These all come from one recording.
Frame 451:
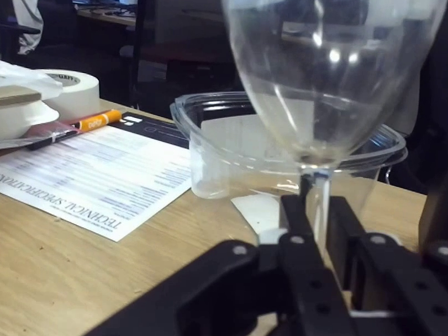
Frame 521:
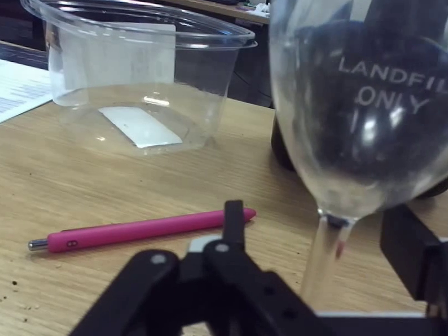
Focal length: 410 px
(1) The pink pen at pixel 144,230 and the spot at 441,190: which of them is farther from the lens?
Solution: It's the spot at 441,190.
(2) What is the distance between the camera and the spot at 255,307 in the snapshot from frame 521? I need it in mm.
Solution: 88 mm, roughly.
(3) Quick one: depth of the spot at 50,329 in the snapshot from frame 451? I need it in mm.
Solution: The depth is 273 mm.
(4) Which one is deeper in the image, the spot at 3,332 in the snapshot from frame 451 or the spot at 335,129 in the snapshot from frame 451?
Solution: Probably the spot at 3,332 in the snapshot from frame 451.
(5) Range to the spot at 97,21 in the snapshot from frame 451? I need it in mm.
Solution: Somewhere near 3022 mm.
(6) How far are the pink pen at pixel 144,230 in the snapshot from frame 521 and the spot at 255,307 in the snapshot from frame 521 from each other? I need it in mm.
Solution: 176 mm or so.
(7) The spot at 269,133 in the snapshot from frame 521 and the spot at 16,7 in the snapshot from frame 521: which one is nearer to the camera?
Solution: Looks like the spot at 269,133 in the snapshot from frame 521.
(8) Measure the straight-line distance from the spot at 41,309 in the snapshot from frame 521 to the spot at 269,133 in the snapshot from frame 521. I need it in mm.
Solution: My estimate is 327 mm.
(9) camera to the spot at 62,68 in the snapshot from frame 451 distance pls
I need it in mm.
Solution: The camera is 2557 mm from the spot at 62,68 in the snapshot from frame 451.
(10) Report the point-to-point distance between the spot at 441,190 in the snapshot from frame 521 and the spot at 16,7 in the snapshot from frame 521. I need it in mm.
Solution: Best guess: 1639 mm.
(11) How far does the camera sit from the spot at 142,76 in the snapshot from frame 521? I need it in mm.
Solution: It's about 332 mm away.
